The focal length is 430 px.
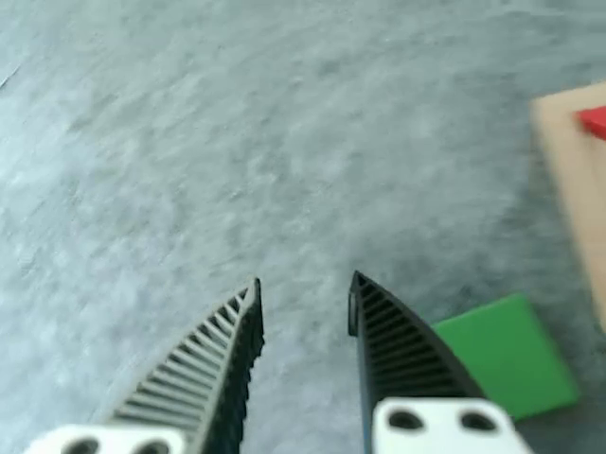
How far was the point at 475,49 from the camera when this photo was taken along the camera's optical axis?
0.566ft

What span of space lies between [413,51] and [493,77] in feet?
0.114

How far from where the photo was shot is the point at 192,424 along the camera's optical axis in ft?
0.257

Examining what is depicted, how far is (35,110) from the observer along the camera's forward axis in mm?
247

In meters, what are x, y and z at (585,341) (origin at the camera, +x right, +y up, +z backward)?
(0.090, -0.035, -0.136)

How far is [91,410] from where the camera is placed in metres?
0.185

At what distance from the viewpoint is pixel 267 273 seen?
0.175 metres

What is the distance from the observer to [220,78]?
0.210 meters

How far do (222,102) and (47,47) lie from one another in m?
0.137

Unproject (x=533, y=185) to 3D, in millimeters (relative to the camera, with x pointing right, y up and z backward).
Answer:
(82, 16, -153)

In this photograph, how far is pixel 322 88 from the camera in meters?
0.190

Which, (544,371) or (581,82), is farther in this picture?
(581,82)

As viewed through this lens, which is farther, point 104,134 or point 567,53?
point 104,134

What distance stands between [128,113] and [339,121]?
11.5cm

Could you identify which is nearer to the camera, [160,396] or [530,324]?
[160,396]

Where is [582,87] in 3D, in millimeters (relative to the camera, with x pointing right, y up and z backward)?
(101, 51, -153)

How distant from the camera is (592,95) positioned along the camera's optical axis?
0.492ft

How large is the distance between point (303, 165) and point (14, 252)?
16.2cm

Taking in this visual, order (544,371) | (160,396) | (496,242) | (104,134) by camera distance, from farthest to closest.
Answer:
(104,134)
(496,242)
(544,371)
(160,396)

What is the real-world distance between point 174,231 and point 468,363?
0.433ft

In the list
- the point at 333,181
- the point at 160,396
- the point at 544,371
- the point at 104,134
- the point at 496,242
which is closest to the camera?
the point at 160,396

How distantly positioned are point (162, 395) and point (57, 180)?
0.184m

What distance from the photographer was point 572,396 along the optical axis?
4.91 inches
